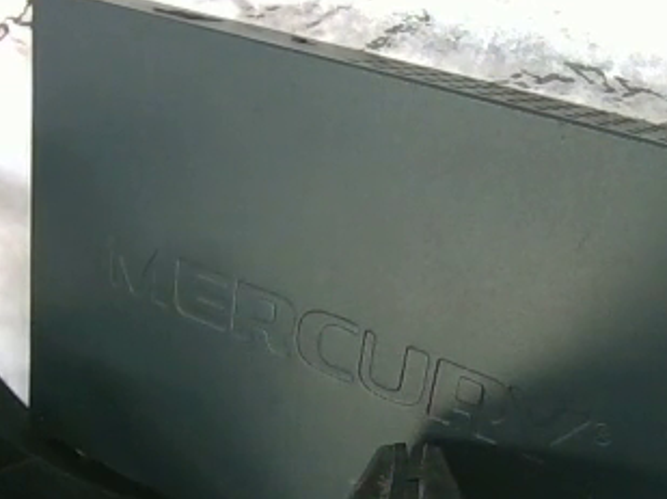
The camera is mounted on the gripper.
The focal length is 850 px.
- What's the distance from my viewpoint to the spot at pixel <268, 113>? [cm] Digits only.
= 15.2
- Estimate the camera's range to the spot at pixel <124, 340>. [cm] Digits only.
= 18.5
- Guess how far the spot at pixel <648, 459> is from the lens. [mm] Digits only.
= 123
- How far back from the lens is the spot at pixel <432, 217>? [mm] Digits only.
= 137
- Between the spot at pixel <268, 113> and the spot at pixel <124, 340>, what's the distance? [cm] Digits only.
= 6.3
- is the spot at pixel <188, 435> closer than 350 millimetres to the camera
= Yes
